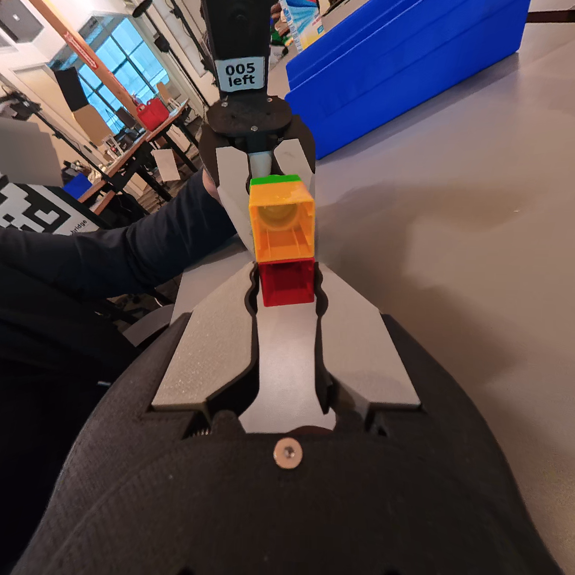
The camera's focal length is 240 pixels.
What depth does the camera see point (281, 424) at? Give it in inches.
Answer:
roughly 7.1 in
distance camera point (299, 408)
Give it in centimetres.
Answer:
roughly 18.1 cm
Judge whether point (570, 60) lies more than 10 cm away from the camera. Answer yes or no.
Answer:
yes
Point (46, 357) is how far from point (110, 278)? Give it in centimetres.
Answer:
roughly 14.1 cm
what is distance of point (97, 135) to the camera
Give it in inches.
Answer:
roughly 76.1 in
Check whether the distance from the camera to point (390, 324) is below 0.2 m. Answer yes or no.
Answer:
yes
